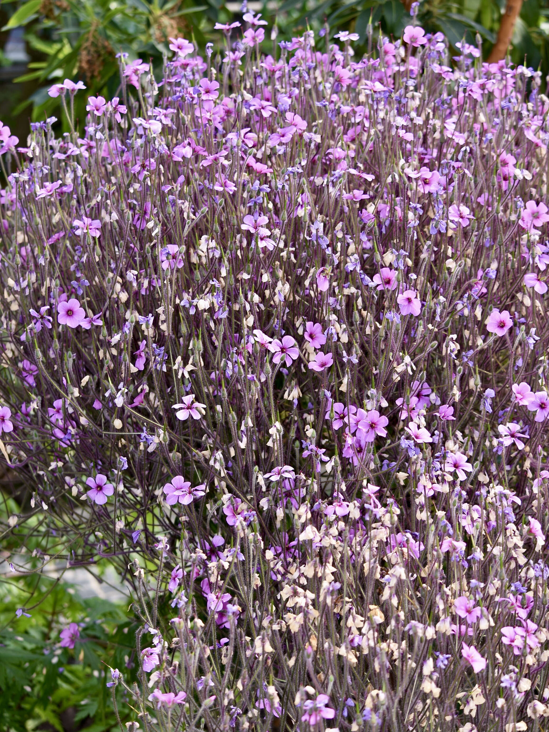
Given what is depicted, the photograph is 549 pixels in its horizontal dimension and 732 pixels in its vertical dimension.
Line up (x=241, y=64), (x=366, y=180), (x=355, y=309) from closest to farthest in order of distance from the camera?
1. (x=355, y=309)
2. (x=366, y=180)
3. (x=241, y=64)

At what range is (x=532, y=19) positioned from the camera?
4262mm

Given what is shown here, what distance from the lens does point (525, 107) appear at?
2672mm

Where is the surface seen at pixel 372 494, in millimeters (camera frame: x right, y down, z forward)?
(241, 316, 1835)

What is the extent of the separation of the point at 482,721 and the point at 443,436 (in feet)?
2.48

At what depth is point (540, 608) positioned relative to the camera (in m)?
1.62

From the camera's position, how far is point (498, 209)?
2.07 meters

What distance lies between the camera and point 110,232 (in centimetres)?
221

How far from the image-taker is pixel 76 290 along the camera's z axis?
87.8 inches

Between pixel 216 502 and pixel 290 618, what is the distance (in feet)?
2.11

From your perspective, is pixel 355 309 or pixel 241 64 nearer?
pixel 355 309

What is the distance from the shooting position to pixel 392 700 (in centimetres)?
144

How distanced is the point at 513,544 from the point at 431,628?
0.30 metres

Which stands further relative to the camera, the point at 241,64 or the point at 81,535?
the point at 241,64

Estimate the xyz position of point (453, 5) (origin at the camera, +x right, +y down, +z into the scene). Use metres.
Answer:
(0.93, -1.88, 3.89)

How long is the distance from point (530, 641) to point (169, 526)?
109 centimetres

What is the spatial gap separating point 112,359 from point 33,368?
13.5 inches

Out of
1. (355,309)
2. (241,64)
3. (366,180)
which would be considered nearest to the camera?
(355,309)

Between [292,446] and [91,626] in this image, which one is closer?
[292,446]

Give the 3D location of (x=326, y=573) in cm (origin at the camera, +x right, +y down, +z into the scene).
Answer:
(11, 46, 164)

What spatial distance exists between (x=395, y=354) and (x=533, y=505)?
55 centimetres

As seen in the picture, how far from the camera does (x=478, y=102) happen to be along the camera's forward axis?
8.55ft

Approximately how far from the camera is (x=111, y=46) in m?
3.66
